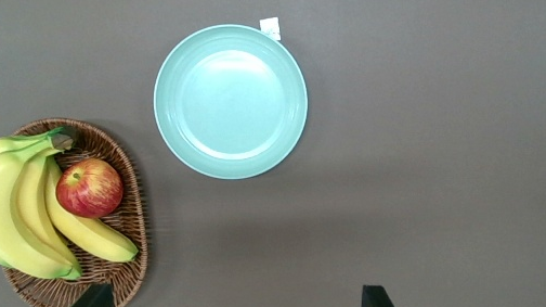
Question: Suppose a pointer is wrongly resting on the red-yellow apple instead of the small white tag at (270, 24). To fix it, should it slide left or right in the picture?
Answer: Right.

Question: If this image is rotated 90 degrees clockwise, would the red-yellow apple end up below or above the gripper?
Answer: Above.

